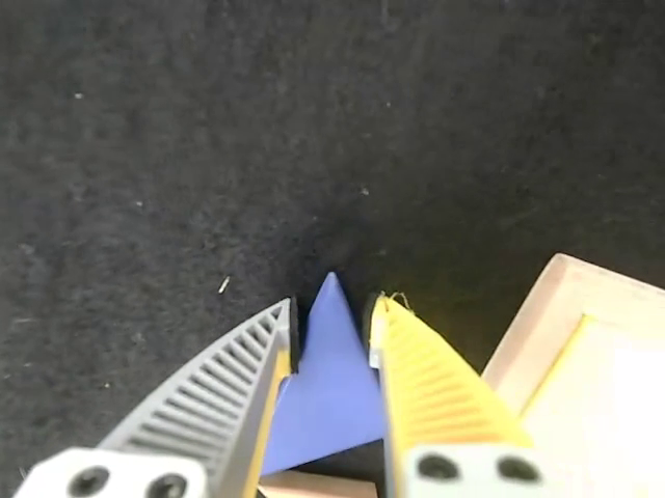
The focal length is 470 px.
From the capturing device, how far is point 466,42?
104 millimetres

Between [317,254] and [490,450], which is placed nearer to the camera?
[490,450]

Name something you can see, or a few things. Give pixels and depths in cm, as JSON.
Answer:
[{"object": "dark blue triangle", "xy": [327, 384], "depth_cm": 12.7}]

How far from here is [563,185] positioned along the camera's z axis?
0.378ft

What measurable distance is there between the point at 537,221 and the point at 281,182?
65 millimetres

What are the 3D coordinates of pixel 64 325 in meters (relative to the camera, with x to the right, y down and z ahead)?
(-0.072, 0.020, 0.127)

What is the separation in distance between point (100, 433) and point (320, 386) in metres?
0.07

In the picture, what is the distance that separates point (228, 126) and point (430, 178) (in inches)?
1.96

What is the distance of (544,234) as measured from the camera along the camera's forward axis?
119mm

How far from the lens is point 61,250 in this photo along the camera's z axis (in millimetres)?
120

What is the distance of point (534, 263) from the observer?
4.79 inches

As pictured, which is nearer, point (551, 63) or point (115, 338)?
point (551, 63)

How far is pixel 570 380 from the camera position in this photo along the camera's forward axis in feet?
0.43

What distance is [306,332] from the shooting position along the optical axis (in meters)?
0.12

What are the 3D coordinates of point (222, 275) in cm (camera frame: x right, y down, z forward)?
(-2.8, 0.6, 12.2)

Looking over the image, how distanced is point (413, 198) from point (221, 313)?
5.9cm

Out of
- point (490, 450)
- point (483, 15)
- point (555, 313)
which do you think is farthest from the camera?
point (555, 313)

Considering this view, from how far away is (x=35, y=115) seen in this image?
0.357 feet
